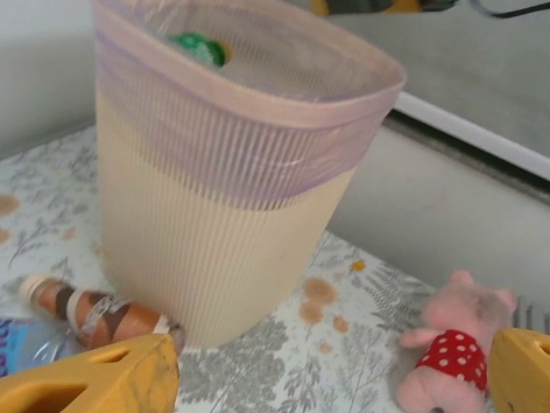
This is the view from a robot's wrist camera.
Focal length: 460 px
the red dotted dress at column 453, row 352 offset left or right of the fingertips:
13.4 cm right.
fingers to the red dotted dress at column 453, row 352 forward along the approach axis:
29.7 cm.
